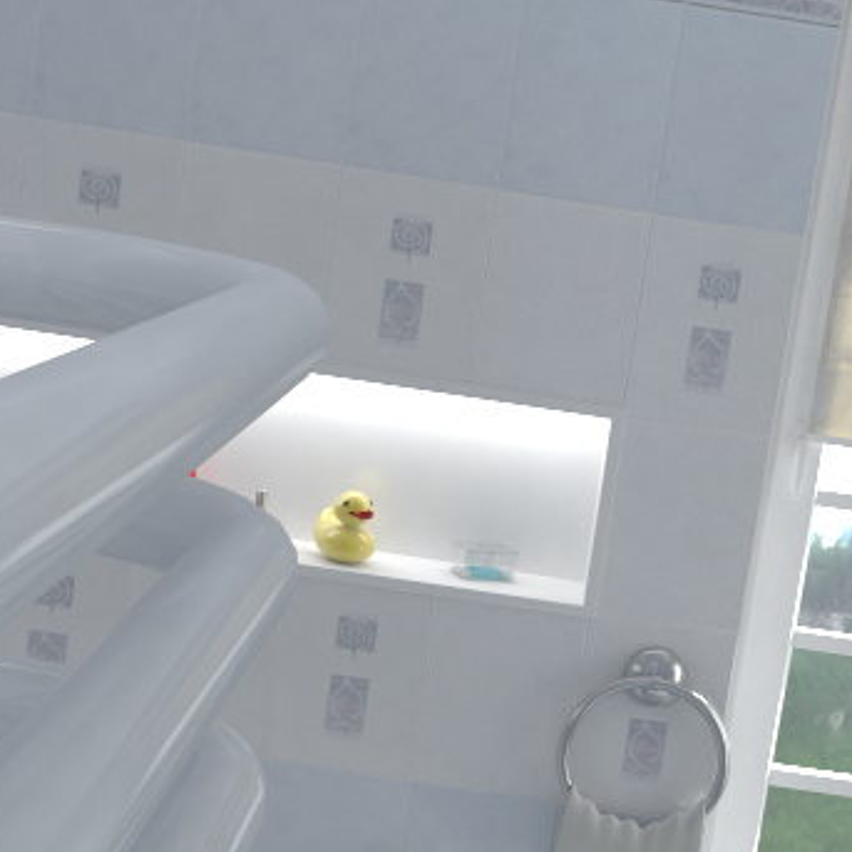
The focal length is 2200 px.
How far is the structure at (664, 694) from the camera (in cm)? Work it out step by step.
Edges: (559, 746), (727, 746)
Physical span ≈ 28.2 cm
Apparent span = 727 - 559 = 168 px
Depth = focal length × physical span / apparent span = 2200 × 28.2 / 168 = 369.3 cm
